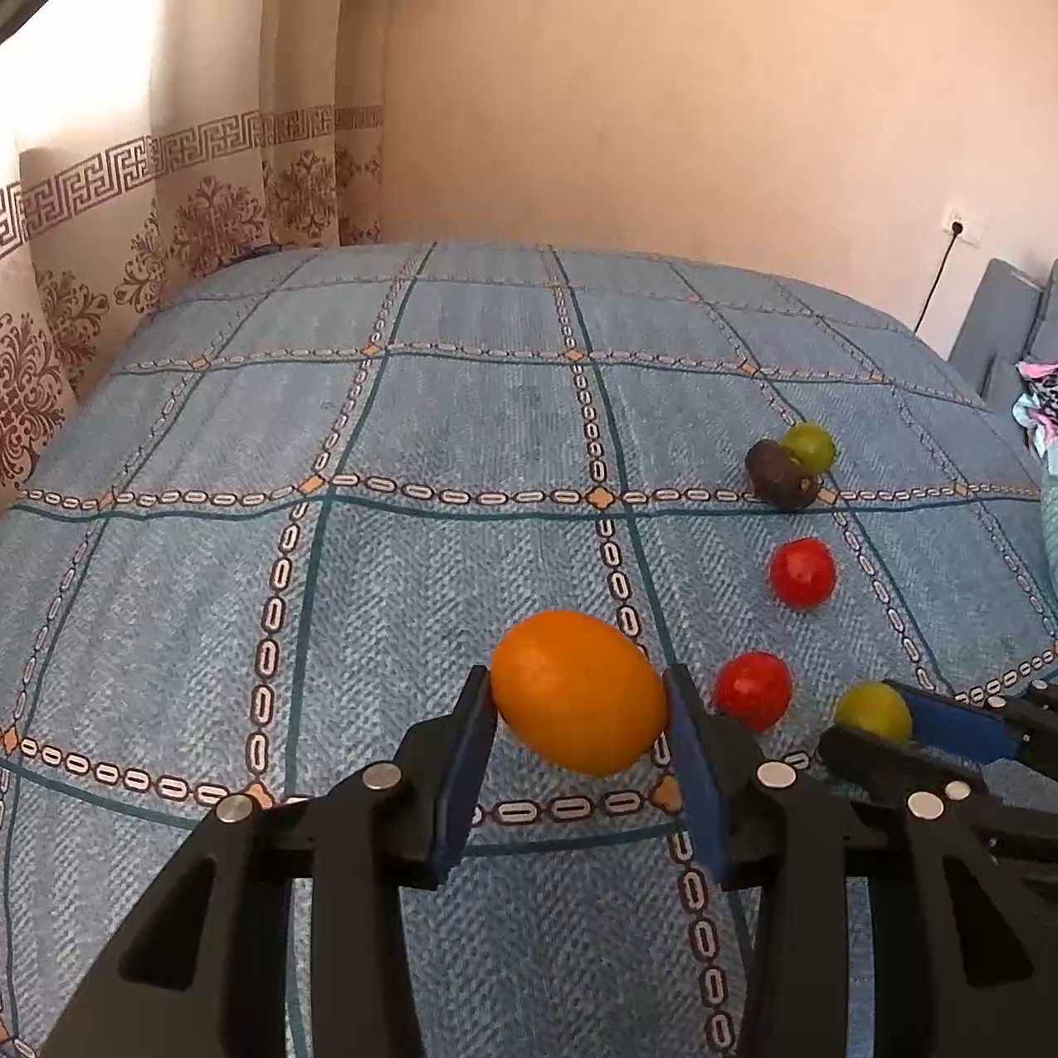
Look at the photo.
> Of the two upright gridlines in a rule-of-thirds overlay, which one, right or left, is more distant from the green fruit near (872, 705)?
left
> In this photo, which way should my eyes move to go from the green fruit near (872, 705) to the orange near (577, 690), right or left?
left
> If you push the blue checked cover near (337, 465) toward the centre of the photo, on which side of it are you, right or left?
left
